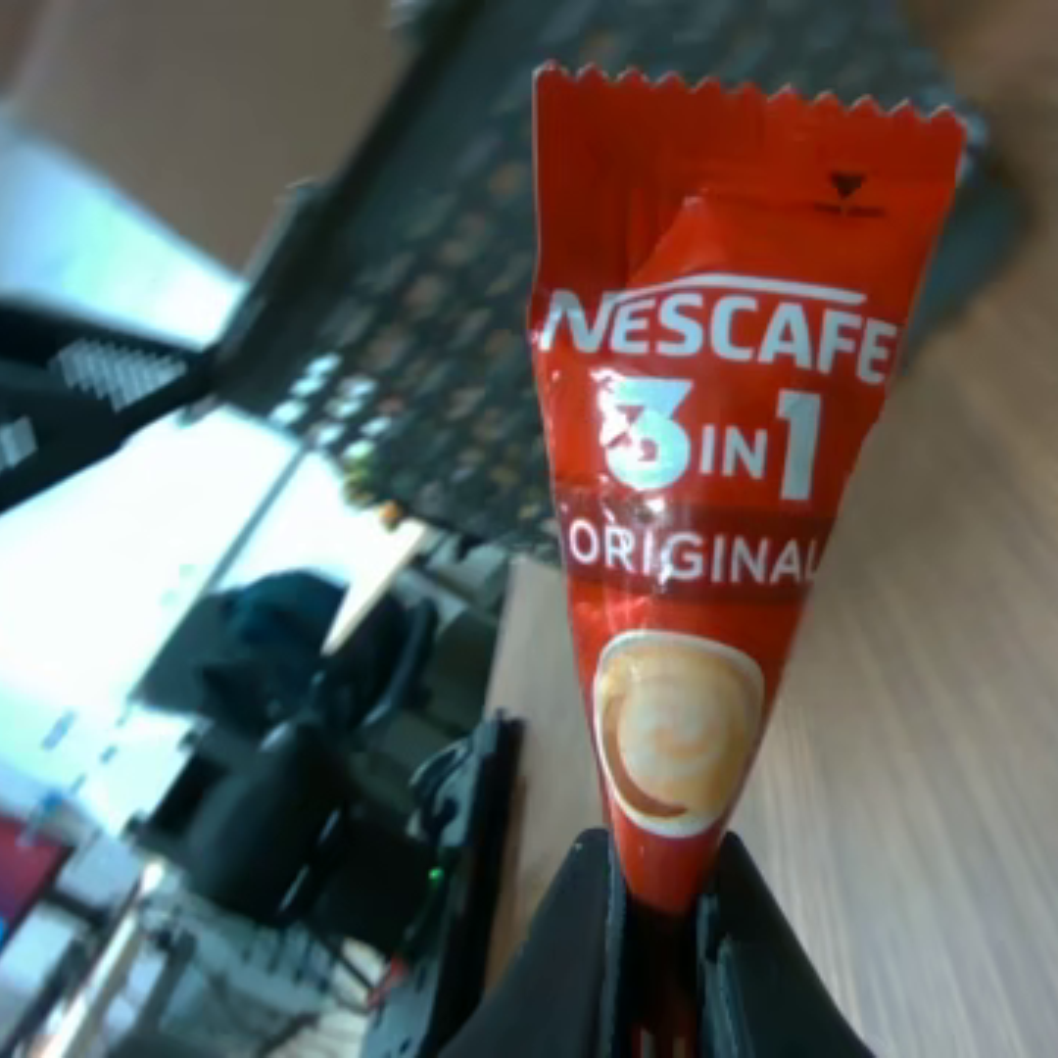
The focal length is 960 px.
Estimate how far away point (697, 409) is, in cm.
7.2
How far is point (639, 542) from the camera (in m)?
0.074
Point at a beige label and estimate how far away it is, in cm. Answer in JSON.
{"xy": [677, 686], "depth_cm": 7.6}
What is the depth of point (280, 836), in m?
0.446
